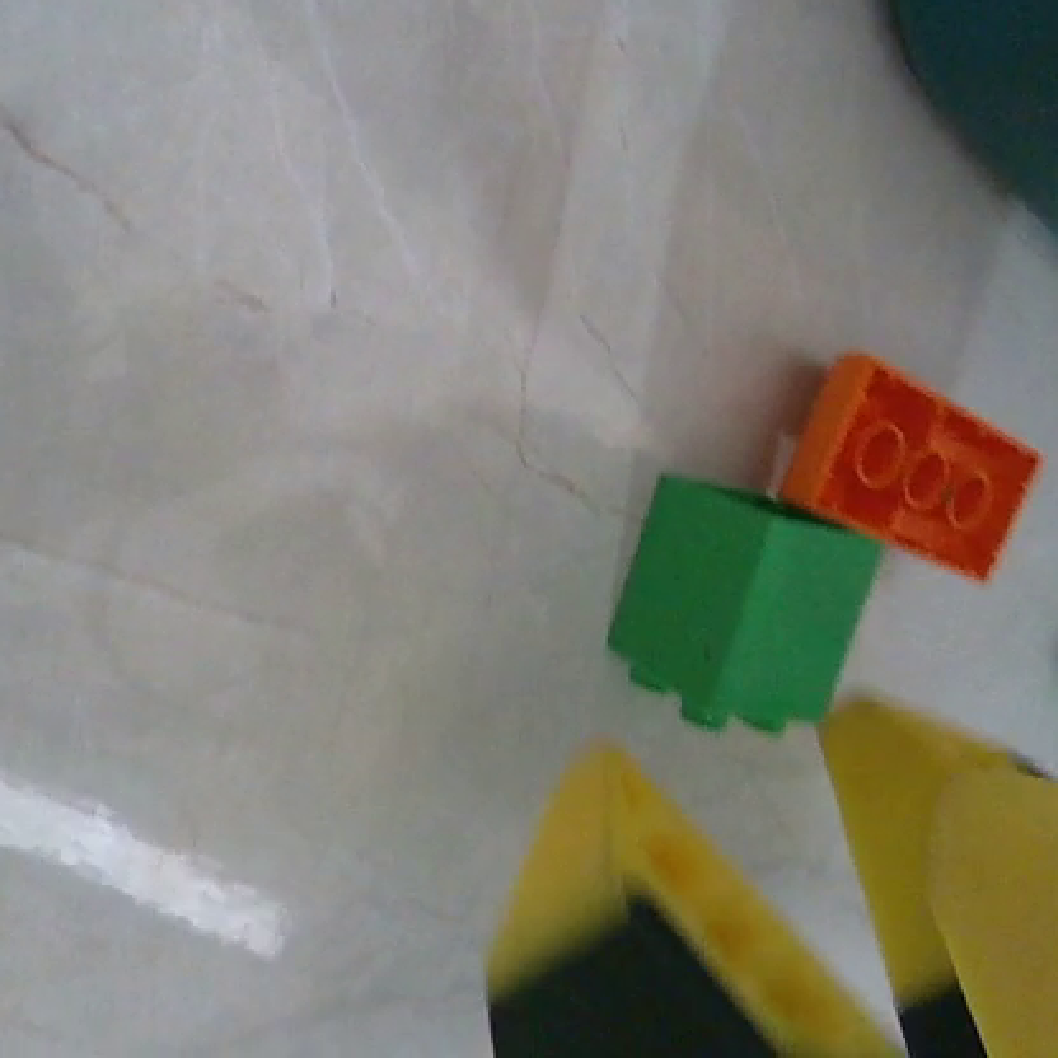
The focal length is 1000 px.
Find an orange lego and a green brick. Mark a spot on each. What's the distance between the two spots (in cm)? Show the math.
Orange lego: pixel (899, 466), depth ≈ 20.0 cm
Green brick: pixel (746, 588), depth ≈ 18.0 cm
Offset across the image ≈ 4.3 cm
Depth offset = 20.0 − 18.0 = 2.0 cm
Distance = √(offset across the image² + depth offset²) = √(4.3² + 2.0²) = 4.7 cm
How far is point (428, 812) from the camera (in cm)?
19.8
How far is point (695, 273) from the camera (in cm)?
19.5
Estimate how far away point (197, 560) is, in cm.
16.5
